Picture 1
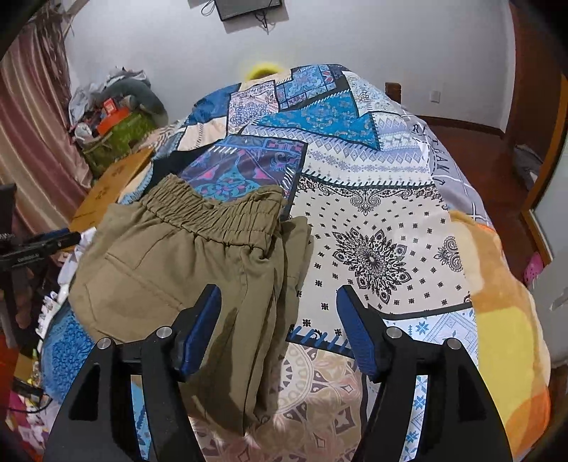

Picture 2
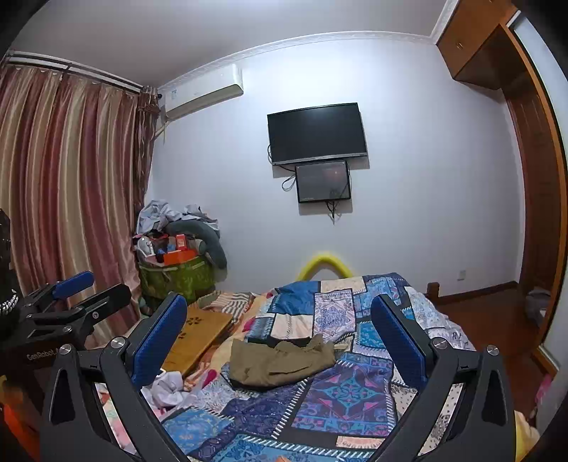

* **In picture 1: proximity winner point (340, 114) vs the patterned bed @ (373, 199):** The patterned bed @ (373, 199).
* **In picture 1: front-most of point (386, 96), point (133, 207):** Point (133, 207).
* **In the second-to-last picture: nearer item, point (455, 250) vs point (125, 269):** Point (125, 269).
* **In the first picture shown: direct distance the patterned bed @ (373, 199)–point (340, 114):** 29.6 centimeters.
